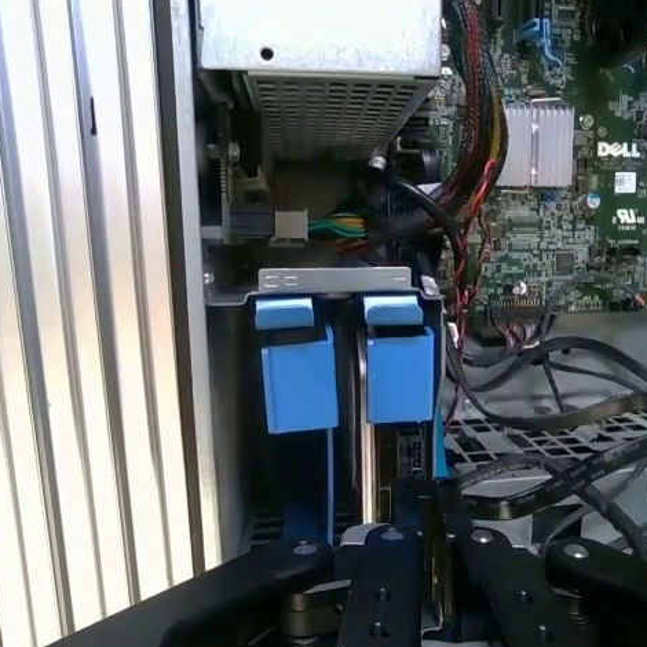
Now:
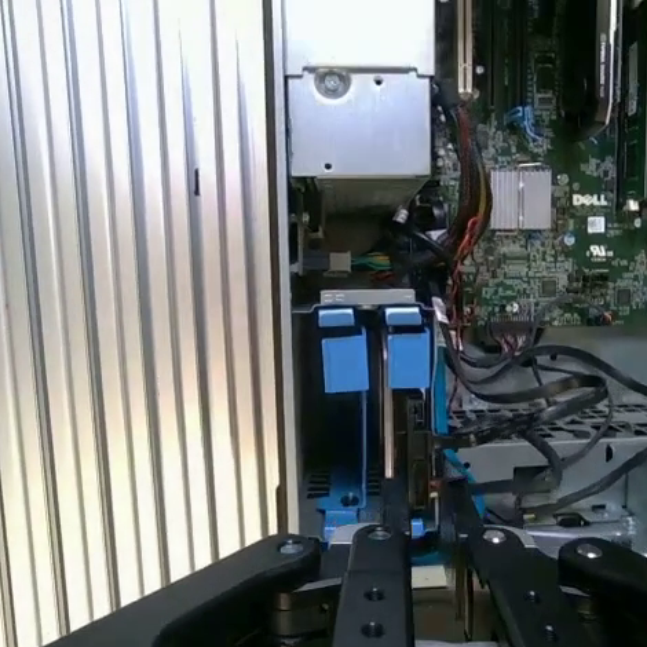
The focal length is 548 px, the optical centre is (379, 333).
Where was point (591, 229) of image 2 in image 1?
[619, 188]
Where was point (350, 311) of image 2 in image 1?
[307, 303]
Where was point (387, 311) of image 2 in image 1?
[367, 303]
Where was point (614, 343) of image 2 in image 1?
[640, 333]
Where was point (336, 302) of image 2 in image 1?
[285, 288]
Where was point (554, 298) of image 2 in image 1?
[570, 276]
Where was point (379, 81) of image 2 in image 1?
out of view
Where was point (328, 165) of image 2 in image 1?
[267, 52]
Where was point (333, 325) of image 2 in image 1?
[281, 326]
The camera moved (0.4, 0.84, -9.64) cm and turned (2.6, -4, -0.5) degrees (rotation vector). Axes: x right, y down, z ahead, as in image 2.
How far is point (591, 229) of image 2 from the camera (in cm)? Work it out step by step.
Match in image 1: (619, 188)
Lens distortion: small
Without the rotation = (619, 188) rotated by (-2.6, 4, 0.5) degrees = (664, 212)
Disparity in x = 664 − 591 = 73 px
Pixels from centre = 664 − 379 = 285 px
Depth = (focal length × move right − pixels from centre × move ahead) / disparity = (548 × 0.4 − 285 × (-9.64)) / 73 = (219.2 − (-2747.4)) / 73 = 2966.6 / 73 = 40.6 cm
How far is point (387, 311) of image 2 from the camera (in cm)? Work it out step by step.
Match in image 1: (367, 303)
Lens distortion: small
Without the rotation = (367, 303) rotated by (-2.6, 4, 0.5) degrees = (405, 328)
Disparity in x = 405 − 387 = 18 px
Pixels from centre = 405 − 379 = 26 px
Depth = (focal length × move right − pixels from centre × move ahead) / disparity = (548 × 0.4 − 26 × (-9.64)) / 18 = (219.2 − (-250.64)) / 18 = 469.84 / 18 = 26.1 cm
